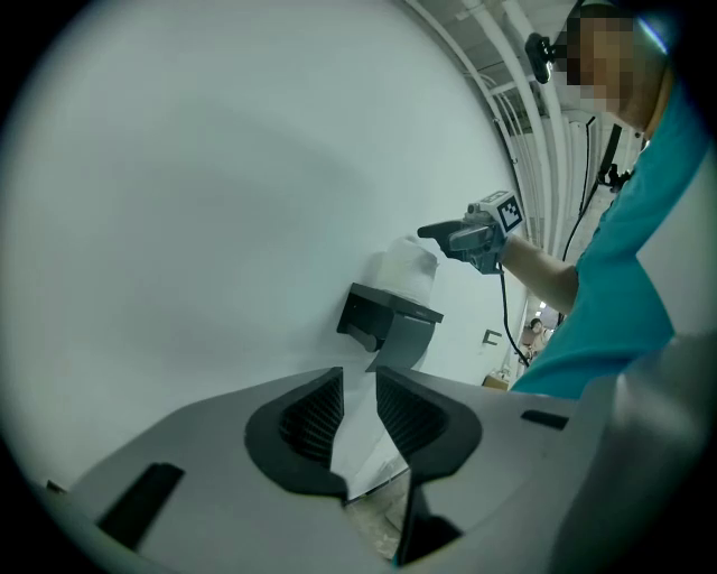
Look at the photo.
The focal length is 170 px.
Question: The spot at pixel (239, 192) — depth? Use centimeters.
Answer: 18.2 centimeters

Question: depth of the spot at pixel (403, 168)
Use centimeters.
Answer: 34.5 centimeters

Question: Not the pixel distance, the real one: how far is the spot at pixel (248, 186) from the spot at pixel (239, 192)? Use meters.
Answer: 0.015 meters

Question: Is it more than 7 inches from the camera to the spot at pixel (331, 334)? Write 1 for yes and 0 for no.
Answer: 1

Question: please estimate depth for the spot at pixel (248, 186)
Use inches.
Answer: 7.4 inches

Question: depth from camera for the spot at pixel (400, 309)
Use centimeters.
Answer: 24.9 centimeters

